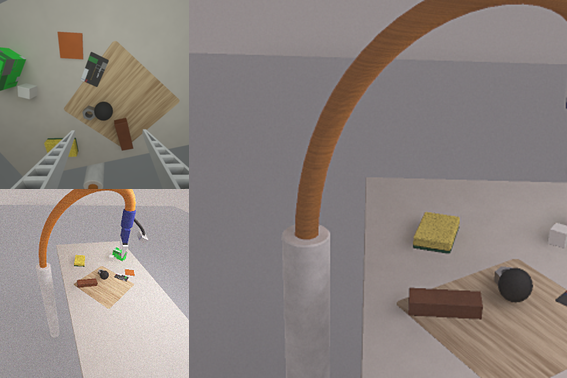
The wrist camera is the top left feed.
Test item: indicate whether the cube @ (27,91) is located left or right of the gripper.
Left.
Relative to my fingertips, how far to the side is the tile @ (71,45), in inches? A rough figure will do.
Left: 4 in.
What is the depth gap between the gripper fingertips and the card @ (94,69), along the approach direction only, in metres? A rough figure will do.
0.20 m.
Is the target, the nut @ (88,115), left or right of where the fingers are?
Left.
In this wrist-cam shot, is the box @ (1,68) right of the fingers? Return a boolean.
False
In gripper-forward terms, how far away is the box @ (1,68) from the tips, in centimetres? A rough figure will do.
14 cm.
